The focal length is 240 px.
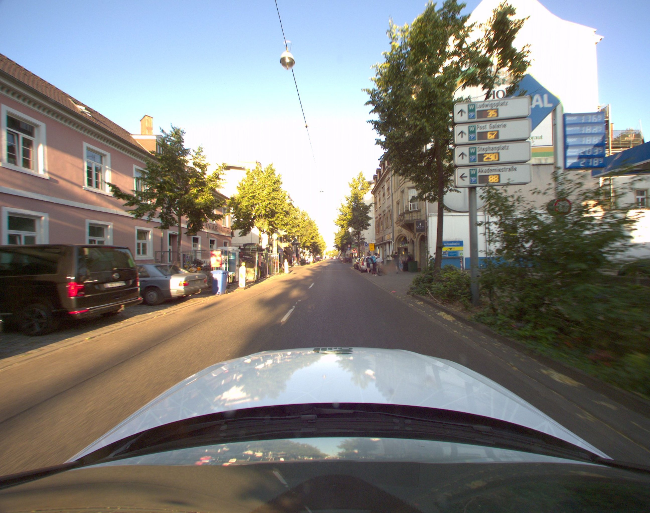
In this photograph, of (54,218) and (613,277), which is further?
(54,218)

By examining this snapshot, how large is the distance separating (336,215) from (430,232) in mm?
16897

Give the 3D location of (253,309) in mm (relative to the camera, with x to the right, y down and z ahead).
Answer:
(-2286, 1612, 7284)

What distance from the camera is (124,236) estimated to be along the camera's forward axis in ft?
47.1

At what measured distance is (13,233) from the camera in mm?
9555

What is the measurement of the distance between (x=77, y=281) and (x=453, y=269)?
9775mm

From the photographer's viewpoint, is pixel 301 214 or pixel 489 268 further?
pixel 301 214

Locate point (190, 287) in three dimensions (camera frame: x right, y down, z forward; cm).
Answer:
(-492, 115, 862)

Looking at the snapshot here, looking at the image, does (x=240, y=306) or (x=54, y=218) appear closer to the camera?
(x=240, y=306)

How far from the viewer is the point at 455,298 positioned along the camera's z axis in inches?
274

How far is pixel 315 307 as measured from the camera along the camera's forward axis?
7468 millimetres

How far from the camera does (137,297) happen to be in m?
6.69

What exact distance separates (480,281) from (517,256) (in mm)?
1215

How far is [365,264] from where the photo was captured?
2356 centimetres

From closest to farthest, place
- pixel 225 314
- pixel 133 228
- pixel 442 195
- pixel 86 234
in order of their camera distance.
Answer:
pixel 225 314, pixel 442 195, pixel 86 234, pixel 133 228

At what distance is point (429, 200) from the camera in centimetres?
1046

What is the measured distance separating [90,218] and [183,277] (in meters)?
8.53

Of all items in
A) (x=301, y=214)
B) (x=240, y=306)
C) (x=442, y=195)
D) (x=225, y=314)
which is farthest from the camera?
(x=301, y=214)

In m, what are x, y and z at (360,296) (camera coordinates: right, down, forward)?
(1.20, 1.57, 9.41)

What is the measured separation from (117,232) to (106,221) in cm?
88

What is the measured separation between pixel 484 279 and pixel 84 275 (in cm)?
858

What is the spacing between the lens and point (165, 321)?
6179mm

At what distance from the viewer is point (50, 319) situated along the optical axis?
5.12 m
